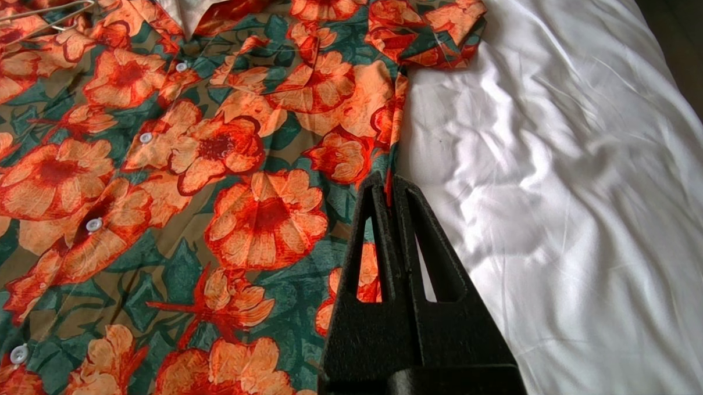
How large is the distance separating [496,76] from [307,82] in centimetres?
20.6

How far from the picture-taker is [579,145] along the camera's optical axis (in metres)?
0.338

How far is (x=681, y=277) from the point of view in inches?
10.74

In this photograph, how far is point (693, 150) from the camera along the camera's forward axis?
345 mm

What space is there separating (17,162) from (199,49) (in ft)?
0.732

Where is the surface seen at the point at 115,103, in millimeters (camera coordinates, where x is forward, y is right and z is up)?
(430, -269, 107)

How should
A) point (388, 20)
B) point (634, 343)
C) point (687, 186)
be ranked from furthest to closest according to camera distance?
point (388, 20)
point (687, 186)
point (634, 343)

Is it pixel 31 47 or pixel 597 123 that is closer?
pixel 597 123

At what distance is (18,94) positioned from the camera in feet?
1.451

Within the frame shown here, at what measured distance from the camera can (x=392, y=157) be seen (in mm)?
343

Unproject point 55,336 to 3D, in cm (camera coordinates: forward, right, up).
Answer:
(28.3, -22.2, -10.4)

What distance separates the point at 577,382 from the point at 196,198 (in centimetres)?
33.4

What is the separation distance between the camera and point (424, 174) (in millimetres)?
345

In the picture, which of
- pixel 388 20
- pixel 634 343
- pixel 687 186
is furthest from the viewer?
pixel 388 20

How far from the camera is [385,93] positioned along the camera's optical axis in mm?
385

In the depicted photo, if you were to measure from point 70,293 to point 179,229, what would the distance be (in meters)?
0.094

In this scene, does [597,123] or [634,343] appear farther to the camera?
[597,123]

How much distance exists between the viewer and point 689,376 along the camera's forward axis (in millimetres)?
237

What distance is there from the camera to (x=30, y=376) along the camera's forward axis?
10.63 inches

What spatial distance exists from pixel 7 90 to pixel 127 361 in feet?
1.260

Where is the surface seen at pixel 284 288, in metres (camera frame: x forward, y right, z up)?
(0.290, -0.051, -0.070)

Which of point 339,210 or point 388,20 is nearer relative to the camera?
point 339,210

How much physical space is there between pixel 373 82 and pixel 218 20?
24.1 centimetres
